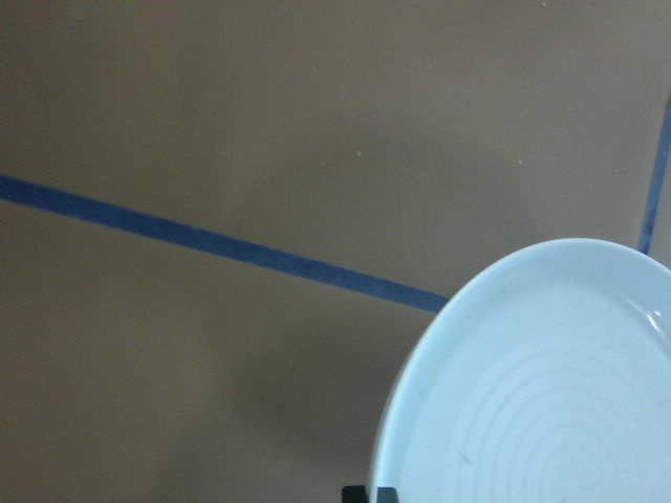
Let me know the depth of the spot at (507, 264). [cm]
It's about 17.9 cm away.
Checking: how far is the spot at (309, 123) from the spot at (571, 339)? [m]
Around 0.149 m.
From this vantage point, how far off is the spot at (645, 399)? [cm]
About 20.6 cm.
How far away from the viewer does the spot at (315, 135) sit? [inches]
9.2 in, roughly.
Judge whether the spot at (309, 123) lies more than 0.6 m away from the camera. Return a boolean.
False
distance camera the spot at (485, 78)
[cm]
Estimated at 26.3 cm.
